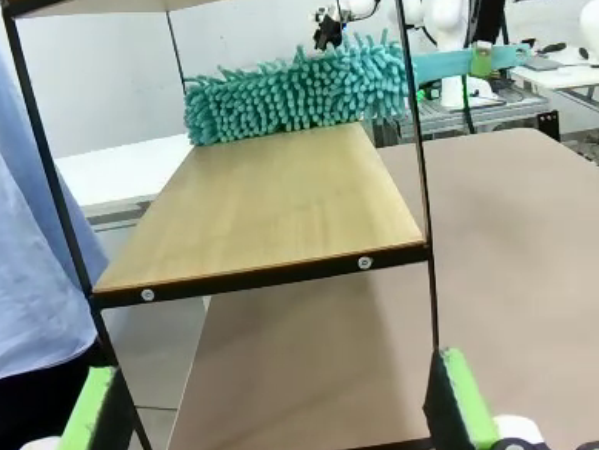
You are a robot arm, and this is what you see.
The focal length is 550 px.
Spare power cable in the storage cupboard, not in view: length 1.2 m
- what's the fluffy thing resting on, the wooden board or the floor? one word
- Board
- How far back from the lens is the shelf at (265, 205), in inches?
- Approximately 15.9 inches.
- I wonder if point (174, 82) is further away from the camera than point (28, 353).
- Yes.
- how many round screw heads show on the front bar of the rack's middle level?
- There are two screw heads on the front bar.
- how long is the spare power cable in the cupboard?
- The spare power cable is 1.2 m long.
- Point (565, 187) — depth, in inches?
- Approximately 29.8 inches.
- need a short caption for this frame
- Wooden rack in a robot lab
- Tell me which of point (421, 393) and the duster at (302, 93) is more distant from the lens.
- The duster at (302, 93).
